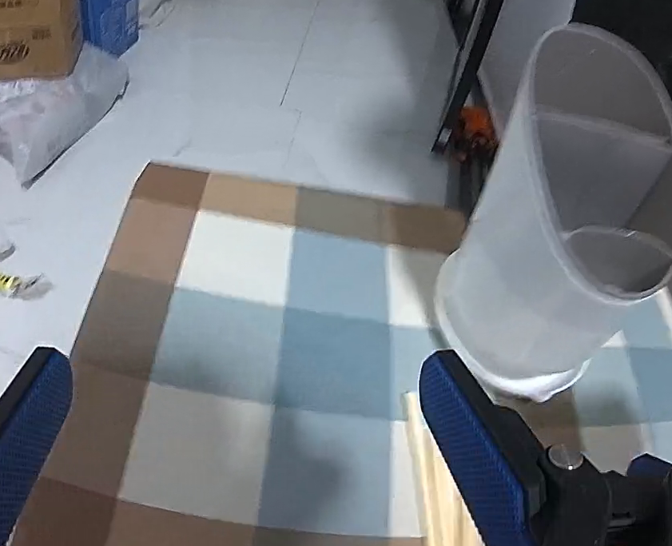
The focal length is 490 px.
Question: Distance of the spot at pixel (650, 306) from the lens? Tell me briefly.
Answer: Depth: 35.8 cm.

Question: I want the one farther from the camera, the spot at pixel (57, 225) or the spot at pixel (592, 240). Tell me briefly.
Answer: The spot at pixel (57, 225), I'd say.

Question: Which is closer to the camera if you compare the spot at pixel (360, 157) and the checked tabletop at (245, 324)? Tell me briefly.
Answer: The checked tabletop at (245, 324), by the look of it.

